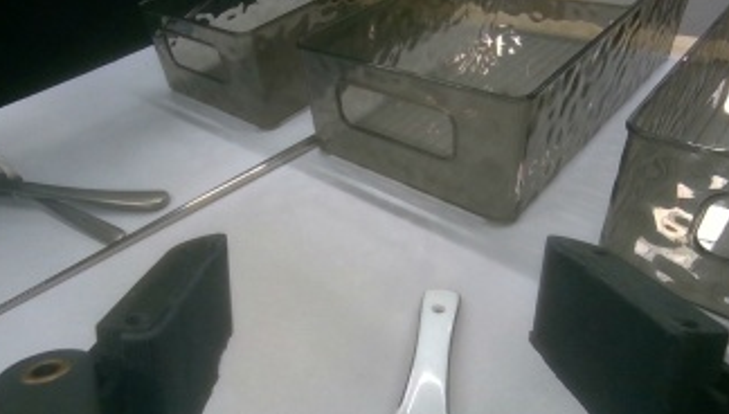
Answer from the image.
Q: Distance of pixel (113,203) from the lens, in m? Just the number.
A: 0.316
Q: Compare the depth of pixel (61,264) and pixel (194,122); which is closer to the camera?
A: pixel (61,264)
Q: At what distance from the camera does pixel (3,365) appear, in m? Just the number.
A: 0.228
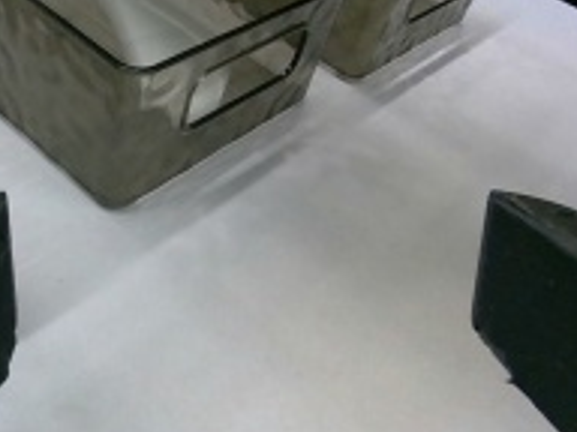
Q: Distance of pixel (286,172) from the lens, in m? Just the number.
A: 0.327
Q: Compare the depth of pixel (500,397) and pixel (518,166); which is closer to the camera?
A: pixel (500,397)
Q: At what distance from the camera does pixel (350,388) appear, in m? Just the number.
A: 0.255
